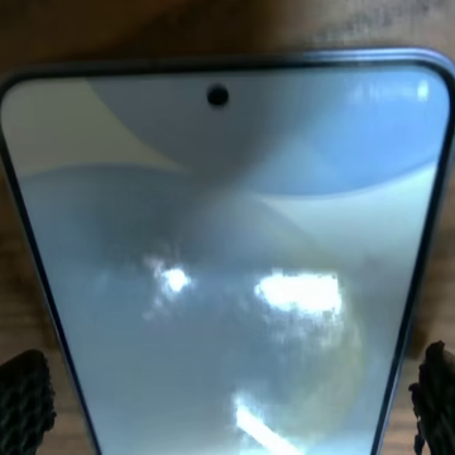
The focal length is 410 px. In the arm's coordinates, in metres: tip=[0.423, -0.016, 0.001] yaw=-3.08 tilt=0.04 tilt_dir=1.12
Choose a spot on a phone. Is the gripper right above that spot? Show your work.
Phone: pixel (226, 181)
Where the gripper would land: (219, 373)
Offset right in the image ≈ 0.001 m
Offset up in the image ≈ 0.047 m
Image right, in the arm's axes = (cos(yaw), sin(yaw)) = (cos(-3.08), sin(-3.08)) = (-0.998, -0.062)
Image up, in the arm's axes = (-sin(yaw), cos(yaw)) = (0.062, -0.998)
Move = offset right × image right + offset up × image up = 0.001 × (-0.998, -0.062) + 0.047 × (0.062, -0.998) = (0.002, -0.047) m
Target = tip + move = (0.423, -0.016) + (0.002, -0.047) = (0.425, -0.063) m
Length of the move = √(0.002² + (-0.047)²) = 0.047 m
Lined up (within 0.02 m)? 0.047 ≥ 0.02, so no
